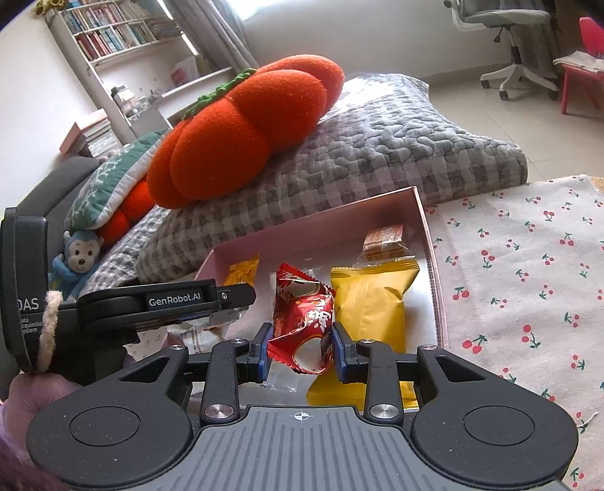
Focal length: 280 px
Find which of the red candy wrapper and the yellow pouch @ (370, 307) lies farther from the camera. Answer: the yellow pouch
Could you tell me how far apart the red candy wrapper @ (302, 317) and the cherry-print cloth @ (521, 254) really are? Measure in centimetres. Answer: 19.1 cm
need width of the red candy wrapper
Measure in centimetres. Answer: 3.0 cm
